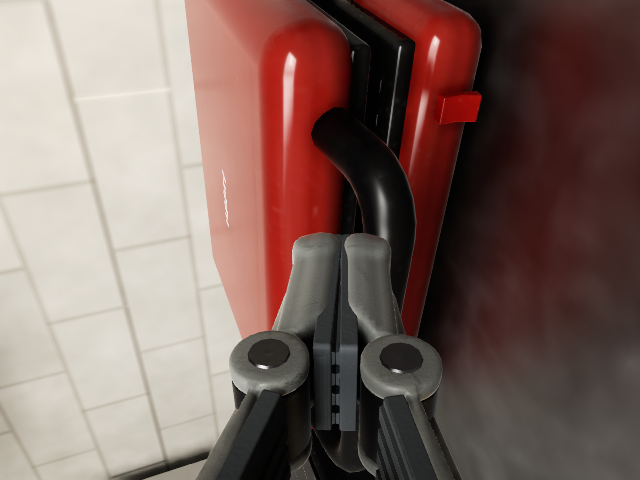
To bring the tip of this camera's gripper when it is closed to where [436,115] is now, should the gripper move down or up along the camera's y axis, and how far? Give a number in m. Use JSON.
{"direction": "up", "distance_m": 0.076}

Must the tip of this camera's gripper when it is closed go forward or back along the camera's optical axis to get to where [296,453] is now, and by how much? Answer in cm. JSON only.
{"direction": "back", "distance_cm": 3.0}

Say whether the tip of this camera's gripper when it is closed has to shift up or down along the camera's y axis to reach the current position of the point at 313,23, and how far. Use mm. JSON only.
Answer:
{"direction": "up", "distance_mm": 107}

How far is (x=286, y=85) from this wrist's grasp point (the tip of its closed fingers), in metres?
0.126

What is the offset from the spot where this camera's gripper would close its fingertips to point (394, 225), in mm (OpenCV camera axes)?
(24, -21, 77)

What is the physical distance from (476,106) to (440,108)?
1.8 cm

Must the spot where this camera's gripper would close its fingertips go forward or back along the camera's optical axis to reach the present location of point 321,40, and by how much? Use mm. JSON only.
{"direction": "forward", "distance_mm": 90}

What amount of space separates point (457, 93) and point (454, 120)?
13 mm

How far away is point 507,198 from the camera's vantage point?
28.2 cm

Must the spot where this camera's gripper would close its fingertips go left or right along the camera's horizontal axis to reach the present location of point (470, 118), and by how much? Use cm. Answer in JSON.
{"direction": "right", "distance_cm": 6.8}

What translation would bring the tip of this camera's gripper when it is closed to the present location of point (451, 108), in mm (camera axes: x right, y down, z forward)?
(57, -78, 121)

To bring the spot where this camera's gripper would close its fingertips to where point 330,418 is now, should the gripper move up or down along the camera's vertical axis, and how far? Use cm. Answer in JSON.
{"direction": "down", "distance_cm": 2.2}

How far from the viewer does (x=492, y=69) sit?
0.273 m

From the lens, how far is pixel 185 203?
2.242ft

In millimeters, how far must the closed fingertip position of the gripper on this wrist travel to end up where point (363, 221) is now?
90

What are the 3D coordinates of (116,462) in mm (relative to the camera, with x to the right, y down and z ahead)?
(-355, 388, 945)

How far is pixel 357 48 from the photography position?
0.242m

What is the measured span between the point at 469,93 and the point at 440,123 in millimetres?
19

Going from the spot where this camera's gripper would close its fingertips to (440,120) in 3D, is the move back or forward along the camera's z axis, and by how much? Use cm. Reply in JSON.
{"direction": "forward", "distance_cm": 12.3}

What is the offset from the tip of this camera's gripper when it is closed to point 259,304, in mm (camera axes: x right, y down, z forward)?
(-44, 26, 210)
